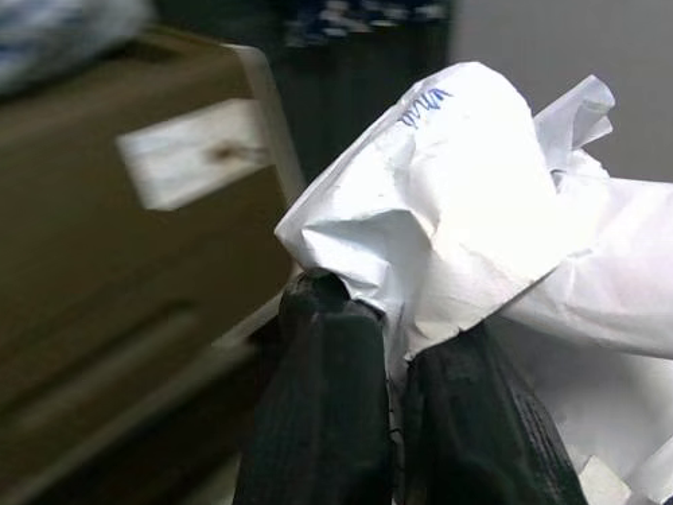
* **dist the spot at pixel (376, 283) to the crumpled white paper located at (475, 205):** 2 cm
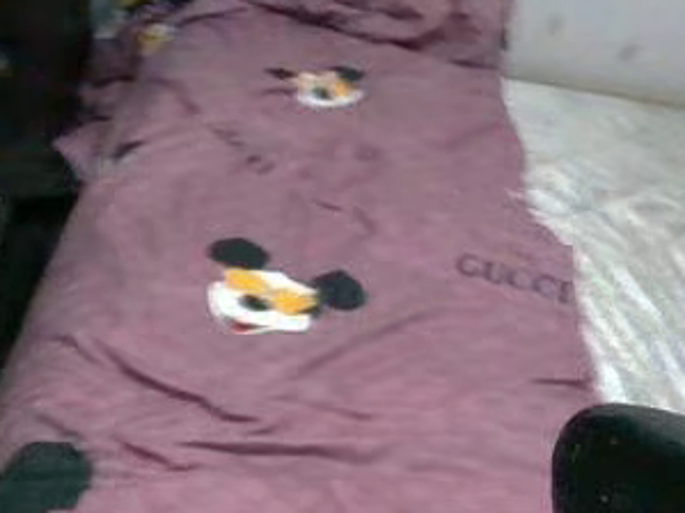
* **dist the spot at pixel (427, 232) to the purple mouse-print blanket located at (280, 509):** 41 cm
